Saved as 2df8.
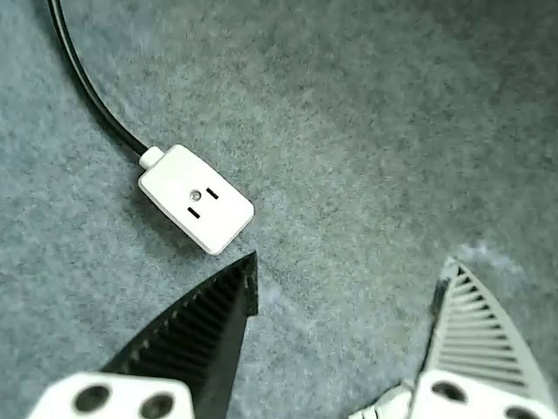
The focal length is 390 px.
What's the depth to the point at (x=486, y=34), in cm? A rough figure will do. Around 24 centimetres.
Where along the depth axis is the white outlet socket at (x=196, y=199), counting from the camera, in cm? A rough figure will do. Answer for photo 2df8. Around 18 centimetres.
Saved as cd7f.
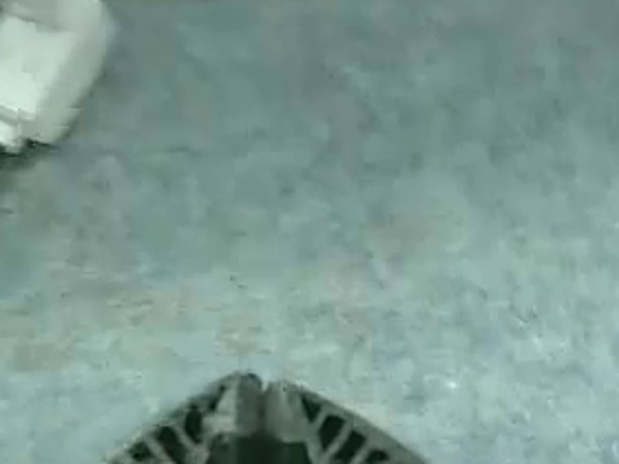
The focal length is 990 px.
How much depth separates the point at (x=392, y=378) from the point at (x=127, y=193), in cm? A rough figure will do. Around 4 centimetres.
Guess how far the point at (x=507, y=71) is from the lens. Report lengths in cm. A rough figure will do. Around 30 centimetres.
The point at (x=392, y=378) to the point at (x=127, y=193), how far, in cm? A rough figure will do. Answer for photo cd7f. Around 10 centimetres.
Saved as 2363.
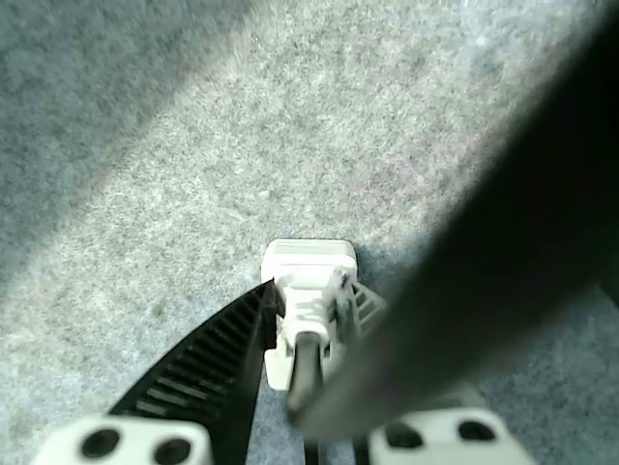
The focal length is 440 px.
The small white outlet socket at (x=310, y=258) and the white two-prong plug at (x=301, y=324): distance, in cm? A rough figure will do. Around 2 centimetres.
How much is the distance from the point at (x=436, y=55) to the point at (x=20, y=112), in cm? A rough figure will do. Around 10 centimetres.
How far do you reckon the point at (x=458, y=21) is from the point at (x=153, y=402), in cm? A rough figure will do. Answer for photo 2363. Around 10 centimetres.
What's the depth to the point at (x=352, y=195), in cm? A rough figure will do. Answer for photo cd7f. Around 30 centimetres.
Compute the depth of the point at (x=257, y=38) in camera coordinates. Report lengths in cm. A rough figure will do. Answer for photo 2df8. Around 22 centimetres.
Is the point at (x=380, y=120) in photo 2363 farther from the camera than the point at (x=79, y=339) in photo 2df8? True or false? False.
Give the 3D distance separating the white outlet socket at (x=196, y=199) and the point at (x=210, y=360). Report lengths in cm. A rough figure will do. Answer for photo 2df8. Around 10 centimetres.
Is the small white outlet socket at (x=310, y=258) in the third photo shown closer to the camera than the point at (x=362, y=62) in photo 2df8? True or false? True.
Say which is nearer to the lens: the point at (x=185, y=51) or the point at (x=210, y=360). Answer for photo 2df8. The point at (x=210, y=360).
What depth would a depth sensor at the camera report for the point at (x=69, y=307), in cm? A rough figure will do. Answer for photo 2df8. Around 19 centimetres.
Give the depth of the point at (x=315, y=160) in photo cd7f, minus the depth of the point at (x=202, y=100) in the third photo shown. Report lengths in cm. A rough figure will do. 21 centimetres.
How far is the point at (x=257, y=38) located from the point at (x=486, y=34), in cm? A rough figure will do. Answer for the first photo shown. Around 14 centimetres.
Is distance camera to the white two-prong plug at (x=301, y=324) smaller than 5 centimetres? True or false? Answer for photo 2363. False.
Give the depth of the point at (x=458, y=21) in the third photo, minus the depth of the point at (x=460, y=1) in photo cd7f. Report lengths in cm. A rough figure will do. -23 centimetres.
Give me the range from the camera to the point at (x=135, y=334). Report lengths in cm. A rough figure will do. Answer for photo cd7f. Around 29 centimetres.
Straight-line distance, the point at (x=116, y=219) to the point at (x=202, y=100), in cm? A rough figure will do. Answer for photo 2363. Around 4 centimetres.
